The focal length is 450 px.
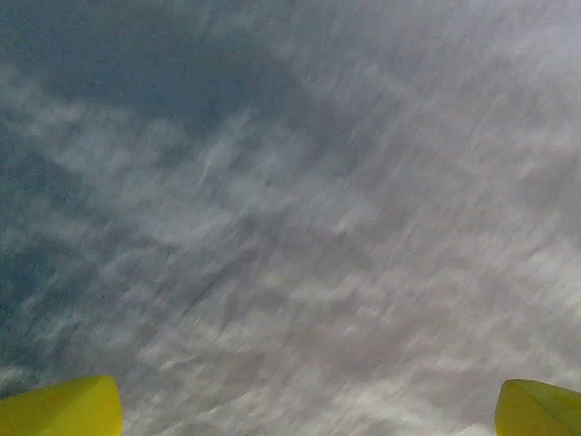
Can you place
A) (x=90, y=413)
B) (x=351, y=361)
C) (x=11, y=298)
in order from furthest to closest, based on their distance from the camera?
1. (x=351, y=361)
2. (x=11, y=298)
3. (x=90, y=413)

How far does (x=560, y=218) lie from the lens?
21.6 cm

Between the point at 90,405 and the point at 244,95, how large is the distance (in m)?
0.090

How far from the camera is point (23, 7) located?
0.350 feet

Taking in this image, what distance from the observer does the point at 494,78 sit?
0.610 ft

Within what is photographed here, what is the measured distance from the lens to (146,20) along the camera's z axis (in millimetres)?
120

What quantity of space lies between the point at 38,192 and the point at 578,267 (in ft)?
0.791

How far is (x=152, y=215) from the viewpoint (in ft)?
0.405

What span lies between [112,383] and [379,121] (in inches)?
4.59

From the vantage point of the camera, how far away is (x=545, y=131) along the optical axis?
0.205 m

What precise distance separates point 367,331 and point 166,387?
7.2 cm

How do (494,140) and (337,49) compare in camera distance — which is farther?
(494,140)

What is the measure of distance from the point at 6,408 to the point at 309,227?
0.095 meters

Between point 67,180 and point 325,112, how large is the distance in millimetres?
79

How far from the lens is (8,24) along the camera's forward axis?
4.15 inches

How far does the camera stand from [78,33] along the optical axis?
0.369 feet

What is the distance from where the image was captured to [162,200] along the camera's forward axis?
0.408ft

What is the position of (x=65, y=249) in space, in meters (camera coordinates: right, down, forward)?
(-0.056, 0.008, 0.114)

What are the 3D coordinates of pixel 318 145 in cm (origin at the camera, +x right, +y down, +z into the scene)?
(0.9, -2.3, 14.7)

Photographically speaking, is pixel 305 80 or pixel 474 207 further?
pixel 474 207

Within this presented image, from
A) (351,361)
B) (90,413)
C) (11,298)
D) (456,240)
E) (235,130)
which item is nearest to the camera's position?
(90,413)

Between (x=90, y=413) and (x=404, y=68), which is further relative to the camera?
(x=404, y=68)

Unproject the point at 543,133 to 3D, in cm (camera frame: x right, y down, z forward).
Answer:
(11.6, -3.9, 20.5)
